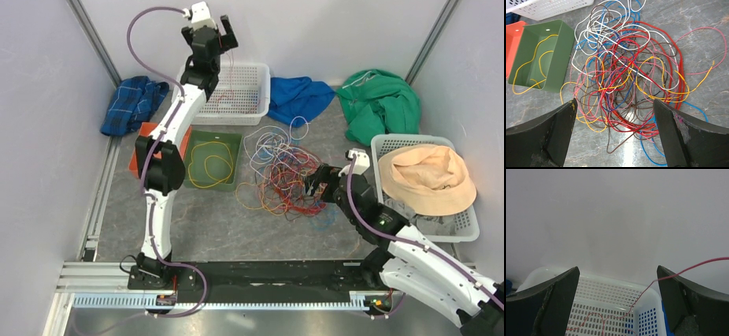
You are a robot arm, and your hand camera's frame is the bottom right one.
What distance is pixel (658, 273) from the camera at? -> 15.0 cm
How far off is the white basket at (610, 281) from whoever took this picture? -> 37.3 cm
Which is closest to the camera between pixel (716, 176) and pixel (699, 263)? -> Pixel (716, 176)
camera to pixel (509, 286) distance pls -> 38.7 cm
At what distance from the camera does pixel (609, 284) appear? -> 37.8 cm
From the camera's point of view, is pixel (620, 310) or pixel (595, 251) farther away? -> Pixel (620, 310)
